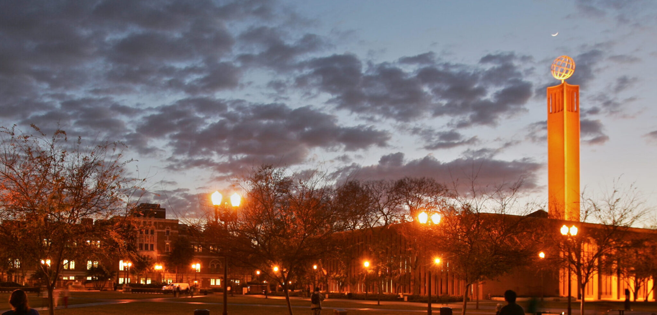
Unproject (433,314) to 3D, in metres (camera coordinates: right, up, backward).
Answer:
(5.70, -8.52, -36.67)

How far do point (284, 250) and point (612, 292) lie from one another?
62.2 meters

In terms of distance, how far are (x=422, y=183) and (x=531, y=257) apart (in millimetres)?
36773

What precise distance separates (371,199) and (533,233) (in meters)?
33.5

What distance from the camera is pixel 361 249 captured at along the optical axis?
7784cm

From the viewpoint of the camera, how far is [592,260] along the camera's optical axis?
28092mm

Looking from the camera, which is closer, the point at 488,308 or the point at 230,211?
the point at 230,211

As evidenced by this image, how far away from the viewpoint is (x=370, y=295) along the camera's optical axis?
64.4 metres

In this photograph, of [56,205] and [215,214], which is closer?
[56,205]

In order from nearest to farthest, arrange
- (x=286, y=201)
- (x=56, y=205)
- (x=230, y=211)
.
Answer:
(x=56, y=205) < (x=230, y=211) < (x=286, y=201)

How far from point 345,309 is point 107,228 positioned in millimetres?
27571

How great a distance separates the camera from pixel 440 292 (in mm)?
69108

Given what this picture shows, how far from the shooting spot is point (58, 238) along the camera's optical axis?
52.3 feet

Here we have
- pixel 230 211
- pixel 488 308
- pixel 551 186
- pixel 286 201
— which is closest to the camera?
pixel 230 211

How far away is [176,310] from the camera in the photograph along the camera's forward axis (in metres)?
37.3

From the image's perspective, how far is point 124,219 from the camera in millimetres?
16940

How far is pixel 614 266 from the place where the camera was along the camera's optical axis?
33.8 m

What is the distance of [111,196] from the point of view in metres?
17.0

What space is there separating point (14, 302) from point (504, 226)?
24.1 metres

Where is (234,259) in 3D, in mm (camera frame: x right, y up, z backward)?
(-3334, -3590, -23690)

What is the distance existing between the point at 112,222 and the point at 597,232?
2199cm

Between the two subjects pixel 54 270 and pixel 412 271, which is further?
pixel 412 271

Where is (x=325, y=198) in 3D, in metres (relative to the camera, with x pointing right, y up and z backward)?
(-0.21, -3.27, -53.22)
